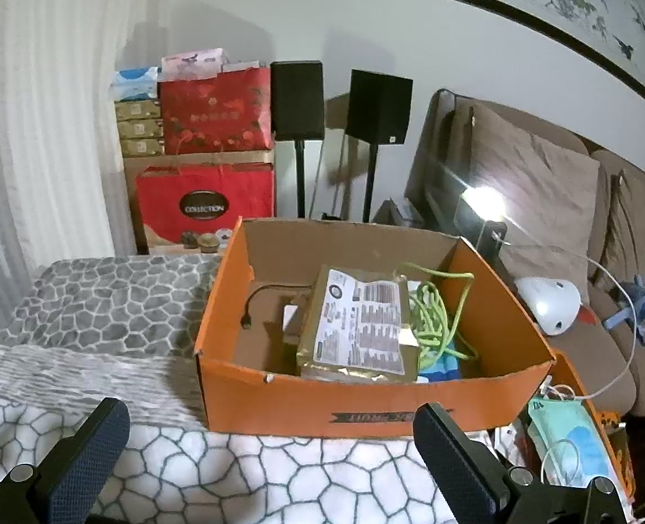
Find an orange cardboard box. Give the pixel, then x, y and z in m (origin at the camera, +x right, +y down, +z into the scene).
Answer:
[369,406], at (0.035, 0.101, 0.228)

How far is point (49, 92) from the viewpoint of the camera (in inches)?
16.68

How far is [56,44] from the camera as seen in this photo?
39.0 centimetres

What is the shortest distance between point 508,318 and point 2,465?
0.526m

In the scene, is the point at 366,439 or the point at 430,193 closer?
the point at 366,439

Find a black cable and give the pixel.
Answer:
(246, 321)

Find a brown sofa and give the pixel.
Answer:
(559, 182)

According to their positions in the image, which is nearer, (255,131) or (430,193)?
(255,131)

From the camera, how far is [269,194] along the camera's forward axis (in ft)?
2.577

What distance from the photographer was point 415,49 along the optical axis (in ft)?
3.360

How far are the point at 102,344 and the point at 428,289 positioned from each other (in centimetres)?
39.0

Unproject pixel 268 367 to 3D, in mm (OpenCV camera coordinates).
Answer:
(-53, 105, 328)

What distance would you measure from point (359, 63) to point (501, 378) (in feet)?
3.736

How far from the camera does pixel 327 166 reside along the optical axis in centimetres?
124.2

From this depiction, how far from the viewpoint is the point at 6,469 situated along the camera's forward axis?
0.163 m

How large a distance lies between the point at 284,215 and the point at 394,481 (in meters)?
1.085

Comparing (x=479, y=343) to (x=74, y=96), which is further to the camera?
(x=74, y=96)

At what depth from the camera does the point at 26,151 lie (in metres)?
0.390

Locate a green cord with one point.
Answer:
(437,315)

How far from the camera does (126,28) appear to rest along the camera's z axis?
68.5 centimetres

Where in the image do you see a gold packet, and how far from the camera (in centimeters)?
(358, 333), 30.5 centimeters

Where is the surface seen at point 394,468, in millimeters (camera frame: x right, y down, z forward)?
(66, 167, 243)
